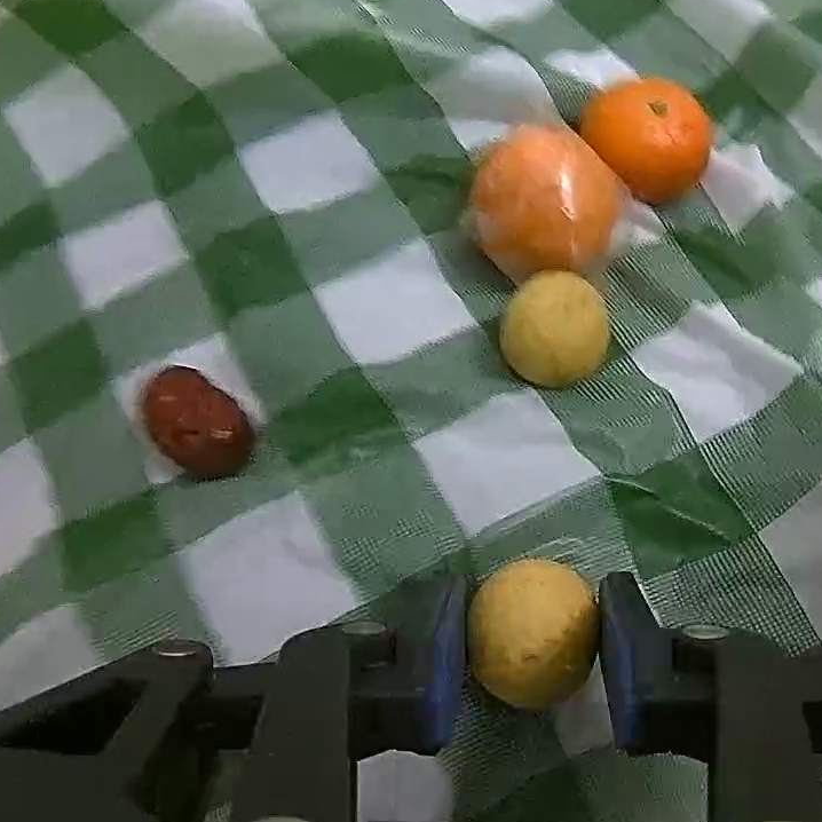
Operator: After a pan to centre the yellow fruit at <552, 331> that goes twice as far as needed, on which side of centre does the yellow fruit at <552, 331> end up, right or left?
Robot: left
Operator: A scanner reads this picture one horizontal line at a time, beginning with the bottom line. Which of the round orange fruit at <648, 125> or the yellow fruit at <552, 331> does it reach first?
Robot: the yellow fruit
